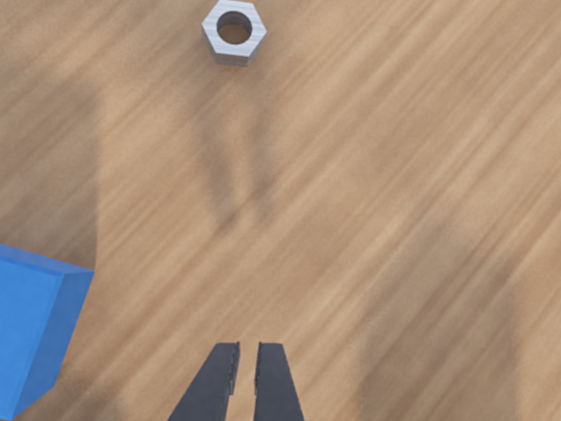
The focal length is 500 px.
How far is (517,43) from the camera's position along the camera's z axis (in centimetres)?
16.5

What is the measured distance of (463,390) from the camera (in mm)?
150

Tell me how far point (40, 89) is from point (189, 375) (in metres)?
0.09

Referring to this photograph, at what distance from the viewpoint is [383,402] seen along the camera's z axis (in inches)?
5.78

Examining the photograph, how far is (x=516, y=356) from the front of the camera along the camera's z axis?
15.4 cm

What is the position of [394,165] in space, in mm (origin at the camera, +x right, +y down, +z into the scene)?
(35, -14, 155)

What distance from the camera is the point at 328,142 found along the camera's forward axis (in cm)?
15.2

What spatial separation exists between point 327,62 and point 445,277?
7.5 centimetres

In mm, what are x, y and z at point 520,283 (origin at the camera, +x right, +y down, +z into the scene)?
(75, 23, 156)

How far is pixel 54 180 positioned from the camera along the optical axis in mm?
140

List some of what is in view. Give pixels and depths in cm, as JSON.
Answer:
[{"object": "block", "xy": [18, 324], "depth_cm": 10.6}, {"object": "nut", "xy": [238, 18], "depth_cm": 14.8}]

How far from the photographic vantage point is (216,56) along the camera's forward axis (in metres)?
0.14

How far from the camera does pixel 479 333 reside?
15.3 cm

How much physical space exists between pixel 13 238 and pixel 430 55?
0.14 m
